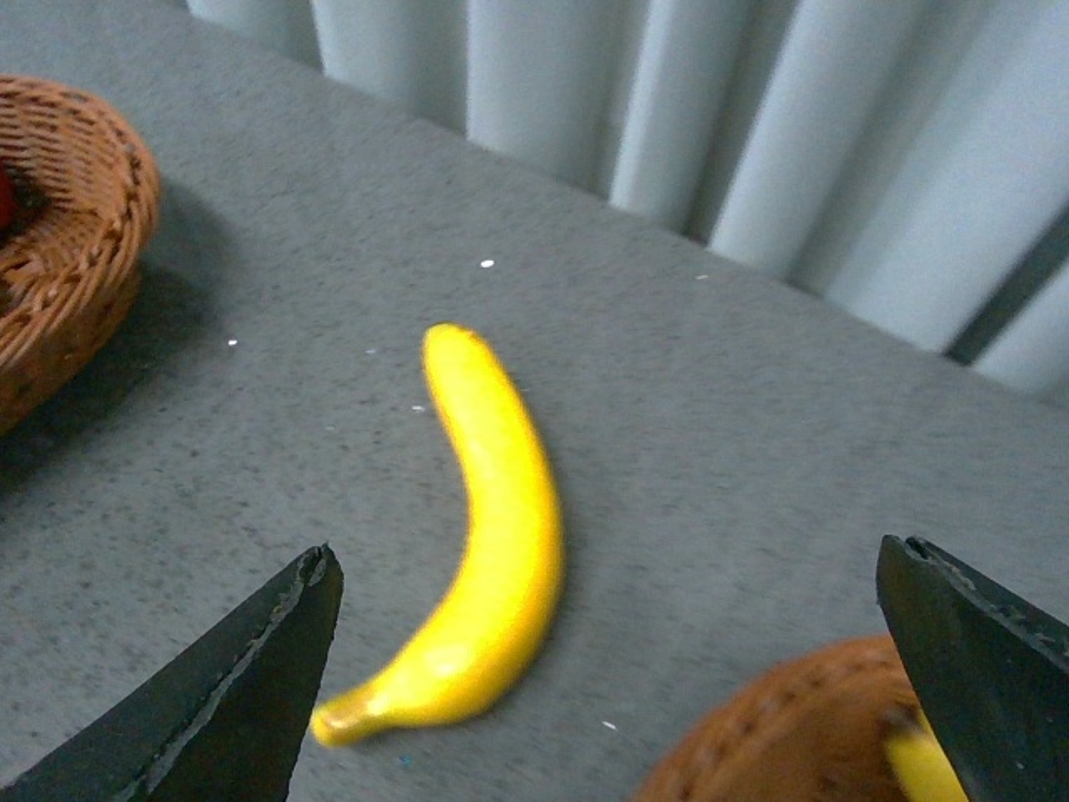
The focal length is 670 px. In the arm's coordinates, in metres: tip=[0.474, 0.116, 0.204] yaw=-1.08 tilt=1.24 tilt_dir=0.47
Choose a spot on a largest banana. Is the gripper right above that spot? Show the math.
Largest banana: pixel (488, 625)
Going straight down, the gripper lands at: (516, 799)
Offset right in the image ≈ -0.013 m
Offset up in the image ≈ 0.047 m
Image right, in the arm's axes = (cos(yaw), sin(yaw)) = (cos(-1.08), sin(-1.08)) = (0.471, -0.882)
Image up, in the arm's axes = (-sin(yaw), cos(yaw)) = (0.882, 0.471)
Move = offset right × image right + offset up × image up = -0.013 × (0.471, -0.882) + 0.047 × (0.882, 0.471) = (0.035, 0.034) m
Goal = tip + move = (0.474, 0.116) + (0.035, 0.034) = (0.509, 0.150) m
Length of the move = √(0.035² + 0.034²) = 0.049 m
Lined up (within 0.02 m)? 0.049 ≥ 0.02, so no
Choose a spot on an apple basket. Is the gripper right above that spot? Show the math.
Apple basket: pixel (45, 296)
Going straight down, the gripper lands at: (516, 799)
Offset right in the image ≈ -0.209 m
Offset up in the image ≈ 0.169 m
Image right, in the arm's axes = (cos(yaw), sin(yaw)) = (cos(-1.08), sin(-1.08)) = (0.471, -0.882)
Image up, in the arm's axes = (-sin(yaw), cos(yaw)) = (0.882, 0.471)
Move = offset right × image right + offset up × image up = -0.209 × (0.471, -0.882) + 0.169 × (0.882, 0.471) = (0.051, 0.264) m
Goal = tip + move = (0.474, 0.116) + (0.051, 0.264) = (0.525, 0.380) m
Length of the move = √(0.051² + 0.264²) = 0.269 m
Lined up (within 0.02 m)? 0.269 ≥ 0.02, so no
